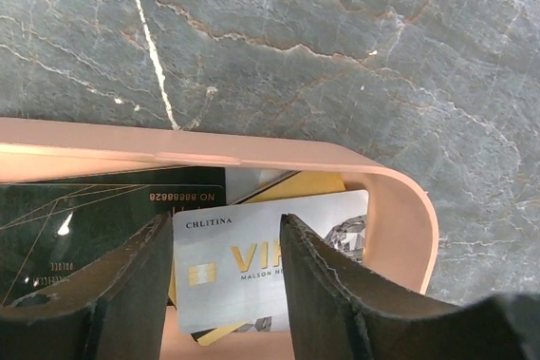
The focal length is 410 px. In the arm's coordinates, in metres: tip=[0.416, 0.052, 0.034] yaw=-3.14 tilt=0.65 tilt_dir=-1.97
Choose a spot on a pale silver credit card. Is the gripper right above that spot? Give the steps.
Pale silver credit card: pixel (228, 259)
Going straight down, the gripper lands at: (218, 210)
Gap right in the picture ≈ 0.004 m
Gap up in the picture ≈ -0.022 m
Picture right, in the arm's axes = (cos(yaw), sin(yaw)) = (cos(-3.14), sin(-3.14)) = (-1.000, -0.002)
Picture up, in the arm's axes = (-sin(yaw), cos(yaw)) = (0.002, -1.000)
Move = gap right × picture right + gap up × picture up = 0.004 × (-1.000, -0.002) + (-0.022) × (0.002, -1.000) = (-0.004, 0.022) m
Target = tip + move = (0.416, 0.052) + (-0.004, 0.022) = (0.412, 0.074) m
Length of the move = √((-0.004)² + 0.022²) = 0.022 m
Lined up (within 0.02 m)? 0.022 ≥ 0.02, so no
